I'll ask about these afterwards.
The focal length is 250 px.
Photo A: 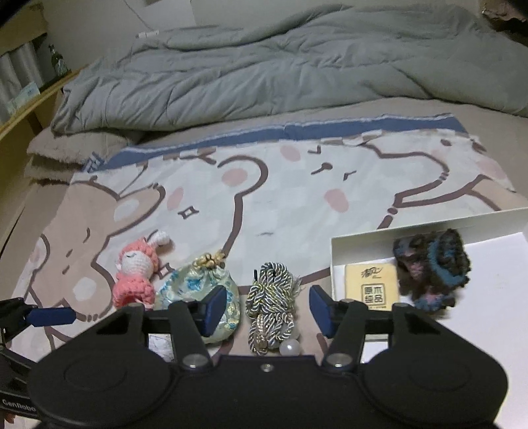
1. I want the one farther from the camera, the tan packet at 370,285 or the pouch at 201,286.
The pouch is further away.
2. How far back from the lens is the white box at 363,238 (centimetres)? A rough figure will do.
It's roughly 23 centimeters from the lens.
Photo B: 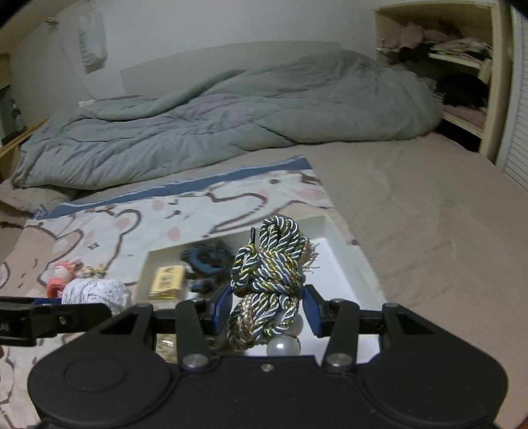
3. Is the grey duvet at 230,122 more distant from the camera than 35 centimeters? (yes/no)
Yes.
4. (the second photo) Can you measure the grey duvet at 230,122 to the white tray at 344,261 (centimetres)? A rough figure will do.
That's roughly 61 centimeters.
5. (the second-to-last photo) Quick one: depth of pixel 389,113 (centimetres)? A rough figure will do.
Roughly 46 centimeters.
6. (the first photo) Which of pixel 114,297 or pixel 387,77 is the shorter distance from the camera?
The nearer one is pixel 114,297.
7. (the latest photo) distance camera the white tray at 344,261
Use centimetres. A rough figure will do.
Its depth is about 35 centimeters.
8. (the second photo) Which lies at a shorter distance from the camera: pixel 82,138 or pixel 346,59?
Pixel 82,138.
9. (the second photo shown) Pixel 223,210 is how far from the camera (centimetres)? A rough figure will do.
It's roughly 53 centimeters from the lens.
